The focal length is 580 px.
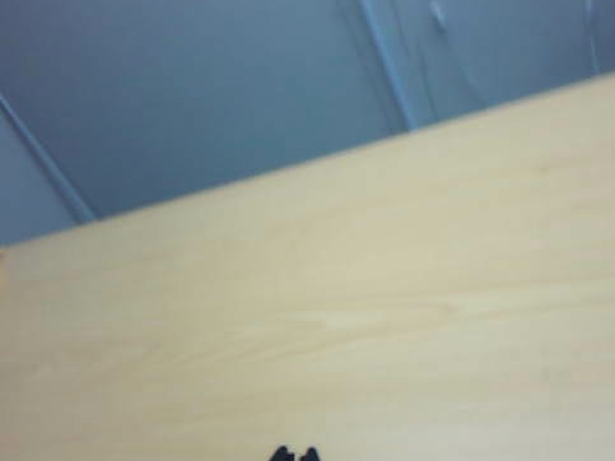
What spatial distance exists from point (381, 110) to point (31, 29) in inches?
57.04

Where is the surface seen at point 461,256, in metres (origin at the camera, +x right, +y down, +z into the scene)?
(0.125, 0.021, 0.462)

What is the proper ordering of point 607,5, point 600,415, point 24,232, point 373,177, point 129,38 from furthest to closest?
point 24,232, point 129,38, point 607,5, point 373,177, point 600,415

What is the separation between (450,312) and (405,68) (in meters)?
1.772

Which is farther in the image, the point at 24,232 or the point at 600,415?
the point at 24,232

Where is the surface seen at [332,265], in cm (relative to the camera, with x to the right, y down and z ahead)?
(2.4, 3.3, 54.3)

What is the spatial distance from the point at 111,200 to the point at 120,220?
194.6 cm

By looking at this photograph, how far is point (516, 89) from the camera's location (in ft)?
6.415

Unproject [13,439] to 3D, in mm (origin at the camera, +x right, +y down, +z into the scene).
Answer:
(-257, 184, 528)

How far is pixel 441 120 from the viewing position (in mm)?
2101

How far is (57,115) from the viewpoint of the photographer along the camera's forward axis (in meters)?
2.658

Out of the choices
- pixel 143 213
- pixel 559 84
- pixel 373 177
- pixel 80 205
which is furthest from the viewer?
pixel 80 205

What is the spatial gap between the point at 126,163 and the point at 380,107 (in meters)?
1.217

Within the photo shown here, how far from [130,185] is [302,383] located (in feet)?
8.199

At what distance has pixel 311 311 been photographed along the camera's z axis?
1.607ft

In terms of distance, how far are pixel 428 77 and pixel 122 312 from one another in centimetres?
163.6

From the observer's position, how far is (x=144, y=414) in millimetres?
469

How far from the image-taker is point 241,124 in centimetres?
238.3

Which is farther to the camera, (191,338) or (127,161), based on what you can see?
(127,161)

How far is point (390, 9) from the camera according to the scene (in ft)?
6.410

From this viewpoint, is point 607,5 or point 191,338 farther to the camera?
point 607,5

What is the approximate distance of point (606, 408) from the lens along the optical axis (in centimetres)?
28.4

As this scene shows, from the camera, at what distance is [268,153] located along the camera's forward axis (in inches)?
95.17
